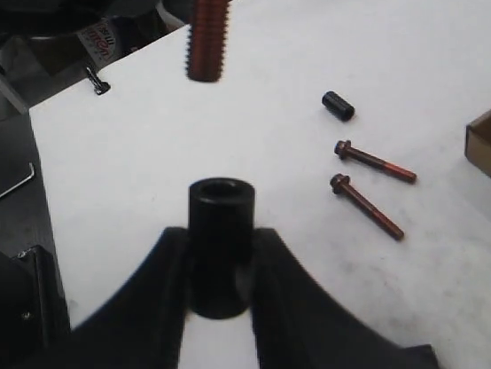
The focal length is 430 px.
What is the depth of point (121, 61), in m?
0.671
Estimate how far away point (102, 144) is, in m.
0.551
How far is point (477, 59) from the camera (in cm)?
45.3
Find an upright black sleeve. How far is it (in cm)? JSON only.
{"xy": [222, 212], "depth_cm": 10.4}
